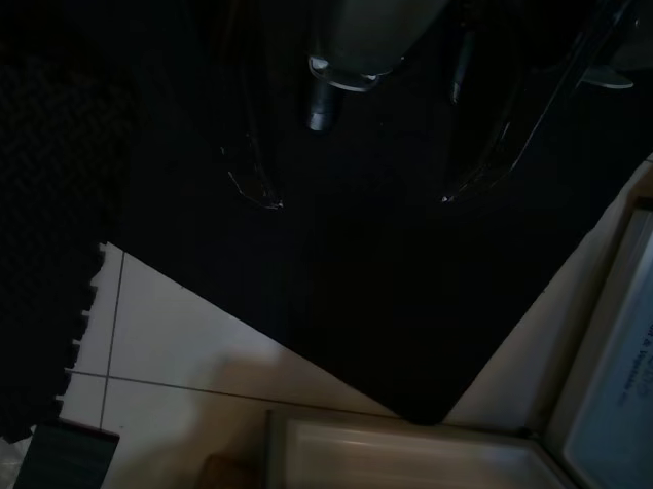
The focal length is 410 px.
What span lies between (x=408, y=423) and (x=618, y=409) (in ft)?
1.12

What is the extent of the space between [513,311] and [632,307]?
0.591 ft

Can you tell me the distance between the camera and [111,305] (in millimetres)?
646

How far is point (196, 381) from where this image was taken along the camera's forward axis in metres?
0.69

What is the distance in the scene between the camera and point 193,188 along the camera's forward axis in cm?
62.3

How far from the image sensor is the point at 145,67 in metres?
0.58

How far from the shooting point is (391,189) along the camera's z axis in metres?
0.66

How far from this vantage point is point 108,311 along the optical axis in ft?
2.12

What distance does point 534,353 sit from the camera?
75.4 centimetres

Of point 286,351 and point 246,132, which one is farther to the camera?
point 286,351

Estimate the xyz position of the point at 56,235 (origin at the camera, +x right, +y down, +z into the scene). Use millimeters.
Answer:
(-369, -12, 552)

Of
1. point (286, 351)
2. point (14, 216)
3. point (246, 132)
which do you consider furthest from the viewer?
point (286, 351)

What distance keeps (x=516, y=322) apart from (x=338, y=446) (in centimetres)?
38.6

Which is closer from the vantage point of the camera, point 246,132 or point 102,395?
point 246,132

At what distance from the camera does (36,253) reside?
54.1 centimetres

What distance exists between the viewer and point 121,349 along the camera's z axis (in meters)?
0.66

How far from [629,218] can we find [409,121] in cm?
43.5

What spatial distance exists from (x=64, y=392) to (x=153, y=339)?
0.17 m

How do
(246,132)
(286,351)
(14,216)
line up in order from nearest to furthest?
(246,132) < (14,216) < (286,351)

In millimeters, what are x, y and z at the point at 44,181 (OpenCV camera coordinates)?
(-357, -80, 515)

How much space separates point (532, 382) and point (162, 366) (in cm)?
67.5

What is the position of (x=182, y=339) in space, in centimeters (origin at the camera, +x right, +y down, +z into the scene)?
(-23.9, 15.8, 67.2)
